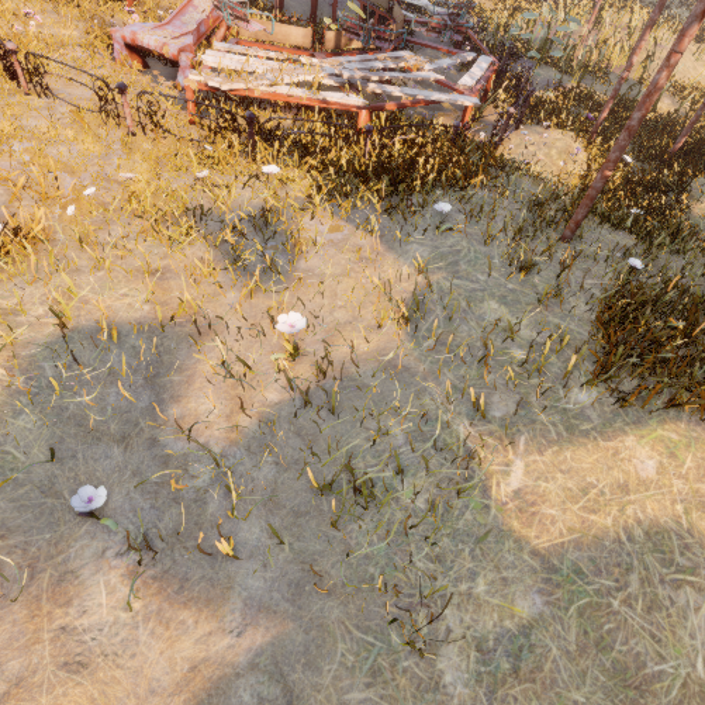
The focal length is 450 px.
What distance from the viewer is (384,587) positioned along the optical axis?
3.20 meters

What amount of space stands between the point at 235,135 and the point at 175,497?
696 centimetres

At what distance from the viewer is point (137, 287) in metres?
5.44

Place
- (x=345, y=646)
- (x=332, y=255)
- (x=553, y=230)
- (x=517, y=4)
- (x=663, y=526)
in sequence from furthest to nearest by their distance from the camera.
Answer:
(x=517, y=4) → (x=553, y=230) → (x=332, y=255) → (x=663, y=526) → (x=345, y=646)

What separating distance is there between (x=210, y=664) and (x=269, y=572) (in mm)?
709

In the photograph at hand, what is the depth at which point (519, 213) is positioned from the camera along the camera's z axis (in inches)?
289

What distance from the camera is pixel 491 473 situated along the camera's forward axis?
412 centimetres

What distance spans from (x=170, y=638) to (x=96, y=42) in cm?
1083

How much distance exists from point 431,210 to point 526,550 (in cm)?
517

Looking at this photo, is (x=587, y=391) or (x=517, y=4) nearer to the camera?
(x=587, y=391)

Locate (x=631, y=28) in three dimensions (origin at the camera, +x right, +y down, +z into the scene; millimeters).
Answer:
(12687, -14608, 20561)

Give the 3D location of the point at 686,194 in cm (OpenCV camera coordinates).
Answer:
(734, -344, 966)

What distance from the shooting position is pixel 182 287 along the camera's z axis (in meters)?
5.59

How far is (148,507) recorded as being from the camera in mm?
3855

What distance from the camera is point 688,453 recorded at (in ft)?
14.3

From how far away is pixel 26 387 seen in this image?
4347 mm

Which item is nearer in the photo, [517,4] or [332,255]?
[332,255]

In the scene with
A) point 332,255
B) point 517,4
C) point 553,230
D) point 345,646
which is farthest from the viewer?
point 517,4

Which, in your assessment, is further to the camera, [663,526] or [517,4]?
[517,4]

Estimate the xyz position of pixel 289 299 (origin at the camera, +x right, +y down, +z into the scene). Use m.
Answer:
(-0.77, -0.65, 5.73)

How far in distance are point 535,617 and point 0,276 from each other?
6.26 metres

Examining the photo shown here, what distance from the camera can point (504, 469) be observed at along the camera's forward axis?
415 cm

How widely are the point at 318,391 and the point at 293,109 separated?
7178mm
